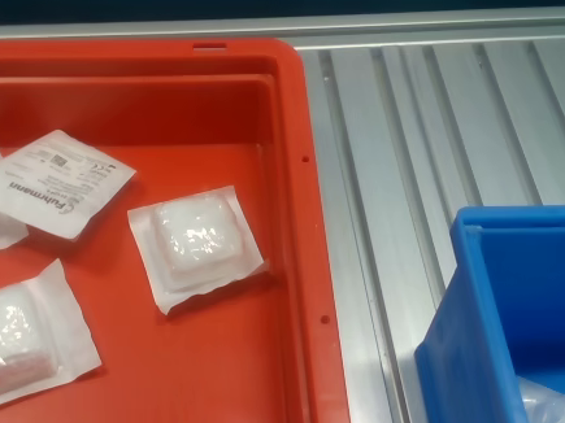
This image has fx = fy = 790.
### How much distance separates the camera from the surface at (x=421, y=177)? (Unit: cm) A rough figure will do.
It's 55 cm away.

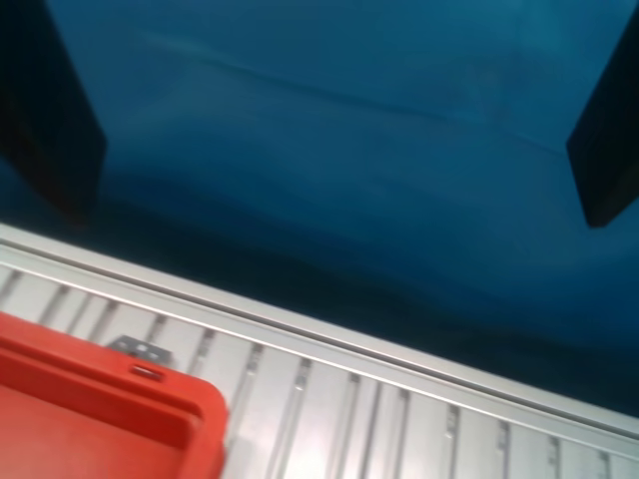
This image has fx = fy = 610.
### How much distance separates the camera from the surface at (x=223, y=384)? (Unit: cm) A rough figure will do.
It's 46 cm away.

